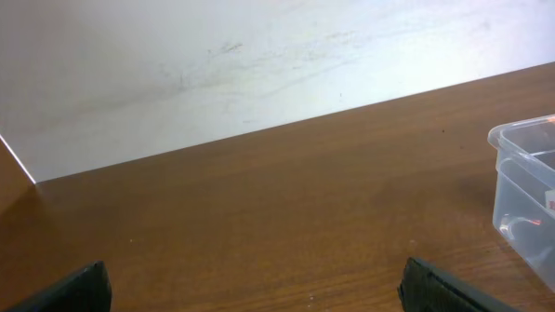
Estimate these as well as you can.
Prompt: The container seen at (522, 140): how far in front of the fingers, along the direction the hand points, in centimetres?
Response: around 17.0 centimetres

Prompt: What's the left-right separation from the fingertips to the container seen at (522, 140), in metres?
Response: 0.227 metres to the right

